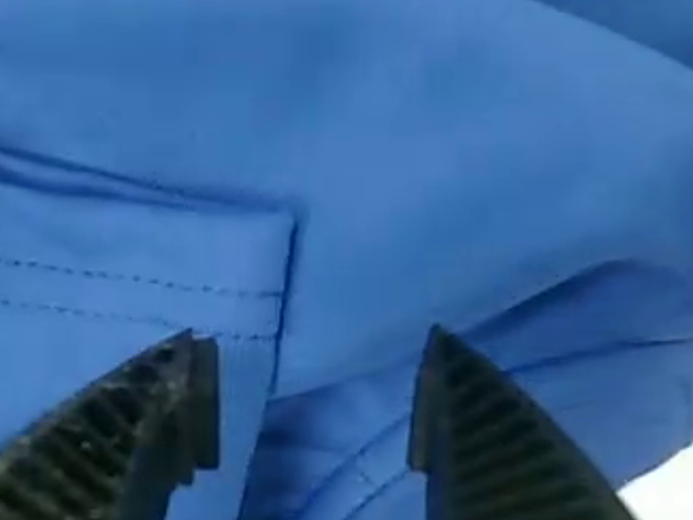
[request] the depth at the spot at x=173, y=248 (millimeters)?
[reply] Around 145mm.
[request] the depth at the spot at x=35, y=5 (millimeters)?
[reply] Around 134mm.
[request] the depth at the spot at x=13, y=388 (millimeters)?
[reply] Around 146mm.
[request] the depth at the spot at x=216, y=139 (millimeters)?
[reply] Around 143mm.
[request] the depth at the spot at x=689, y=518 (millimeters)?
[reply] Around 182mm.
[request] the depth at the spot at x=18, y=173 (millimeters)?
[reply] Around 144mm.
